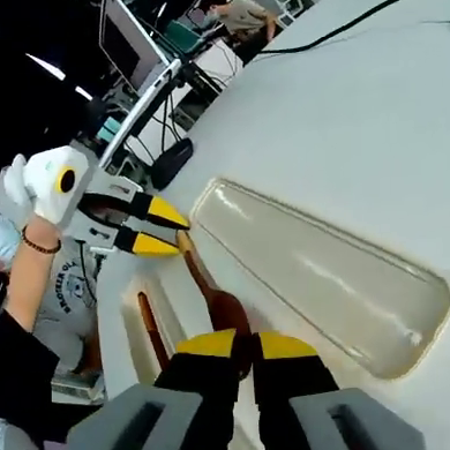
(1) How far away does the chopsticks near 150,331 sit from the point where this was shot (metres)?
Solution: 0.194 m
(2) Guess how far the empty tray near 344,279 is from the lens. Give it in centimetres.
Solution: 11.5 cm
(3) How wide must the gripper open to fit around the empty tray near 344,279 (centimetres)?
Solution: 5.3 cm
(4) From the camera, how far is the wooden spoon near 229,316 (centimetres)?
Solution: 13.7 cm
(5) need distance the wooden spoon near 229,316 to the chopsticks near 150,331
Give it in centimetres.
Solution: 10.7 cm
